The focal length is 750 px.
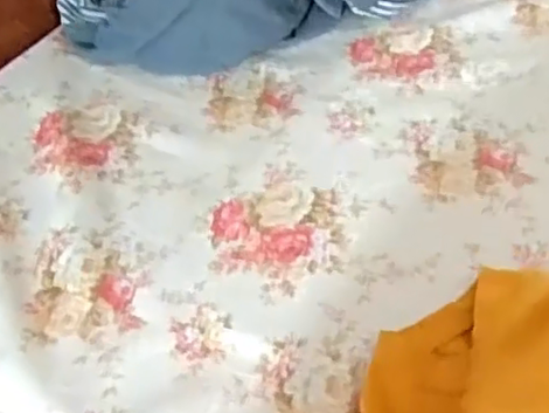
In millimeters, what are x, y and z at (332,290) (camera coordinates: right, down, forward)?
(36, 52, 473)

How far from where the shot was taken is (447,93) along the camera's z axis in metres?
0.577

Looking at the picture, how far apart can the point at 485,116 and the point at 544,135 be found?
0.151 ft

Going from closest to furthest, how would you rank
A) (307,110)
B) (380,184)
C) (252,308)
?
(252,308) < (380,184) < (307,110)

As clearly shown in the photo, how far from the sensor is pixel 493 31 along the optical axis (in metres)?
0.619

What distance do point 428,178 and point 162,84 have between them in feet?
0.799

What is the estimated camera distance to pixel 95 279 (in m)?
0.504

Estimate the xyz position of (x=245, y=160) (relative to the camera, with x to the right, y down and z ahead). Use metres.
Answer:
(-0.021, -0.034, 0.559)

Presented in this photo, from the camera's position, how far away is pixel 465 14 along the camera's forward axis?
0.634 meters

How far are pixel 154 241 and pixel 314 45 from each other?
233 mm

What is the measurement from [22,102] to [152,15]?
0.129m

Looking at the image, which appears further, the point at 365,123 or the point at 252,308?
the point at 365,123

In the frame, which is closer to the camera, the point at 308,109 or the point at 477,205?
the point at 477,205

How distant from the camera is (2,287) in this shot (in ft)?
1.669

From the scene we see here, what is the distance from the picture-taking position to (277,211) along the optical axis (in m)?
0.521

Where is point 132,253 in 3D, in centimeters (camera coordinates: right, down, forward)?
(-9.5, 3.1, 51.6)

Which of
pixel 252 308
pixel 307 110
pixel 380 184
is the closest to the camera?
pixel 252 308

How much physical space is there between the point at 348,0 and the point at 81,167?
260 millimetres

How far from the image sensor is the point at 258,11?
0.628 meters

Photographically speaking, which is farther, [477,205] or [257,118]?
[257,118]

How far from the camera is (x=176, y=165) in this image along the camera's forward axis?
56.8 cm

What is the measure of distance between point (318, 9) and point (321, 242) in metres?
0.246

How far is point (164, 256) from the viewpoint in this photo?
51.1cm
